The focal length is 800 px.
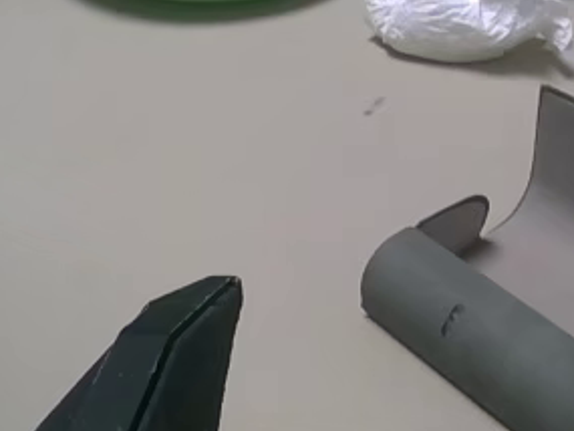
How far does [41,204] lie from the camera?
29.4cm

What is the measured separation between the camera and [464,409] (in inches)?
8.71

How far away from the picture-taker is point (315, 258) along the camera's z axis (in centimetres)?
27.1

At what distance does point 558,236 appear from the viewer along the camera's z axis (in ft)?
0.905

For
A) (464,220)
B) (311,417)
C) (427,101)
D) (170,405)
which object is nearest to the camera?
(170,405)

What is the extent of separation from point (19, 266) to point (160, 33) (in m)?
0.168

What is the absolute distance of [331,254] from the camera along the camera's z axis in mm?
272

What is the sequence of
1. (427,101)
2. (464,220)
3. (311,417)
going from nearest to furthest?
1. (311,417)
2. (464,220)
3. (427,101)

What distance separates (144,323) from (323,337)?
0.456 ft

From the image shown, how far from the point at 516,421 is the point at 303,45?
233 mm

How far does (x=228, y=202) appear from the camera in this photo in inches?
11.61

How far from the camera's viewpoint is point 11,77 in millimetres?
364

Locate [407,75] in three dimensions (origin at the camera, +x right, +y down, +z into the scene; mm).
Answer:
(56, -65, 367)

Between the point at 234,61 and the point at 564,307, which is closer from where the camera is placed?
the point at 564,307

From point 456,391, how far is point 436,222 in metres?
0.055

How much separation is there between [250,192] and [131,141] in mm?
58

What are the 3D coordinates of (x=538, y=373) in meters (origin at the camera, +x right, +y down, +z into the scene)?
(0.066, 0.042, 0.204)

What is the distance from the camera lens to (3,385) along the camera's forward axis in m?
0.231

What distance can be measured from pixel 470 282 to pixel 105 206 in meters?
0.137

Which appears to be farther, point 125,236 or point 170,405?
point 125,236

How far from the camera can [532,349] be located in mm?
207

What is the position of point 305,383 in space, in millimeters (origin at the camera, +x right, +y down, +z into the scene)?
(5, 48, 230)

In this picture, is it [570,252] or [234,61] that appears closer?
[570,252]
